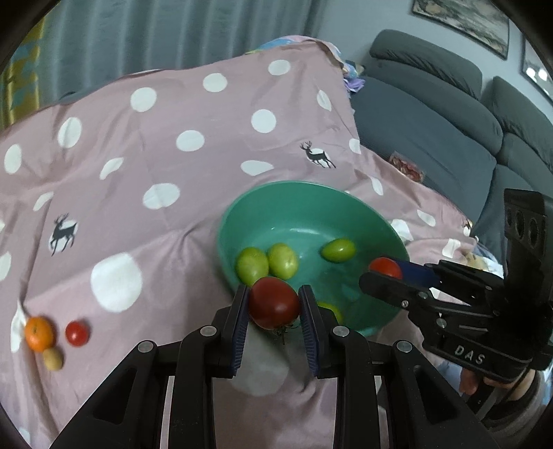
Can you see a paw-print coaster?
no

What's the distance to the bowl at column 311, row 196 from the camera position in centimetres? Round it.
28 cm

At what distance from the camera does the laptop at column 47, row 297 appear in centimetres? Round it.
I don't see any laptop in this image.

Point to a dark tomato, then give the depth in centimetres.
column 273, row 303, 10 cm

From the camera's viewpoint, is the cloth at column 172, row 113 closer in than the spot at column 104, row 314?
no

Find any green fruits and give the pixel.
column 252, row 264

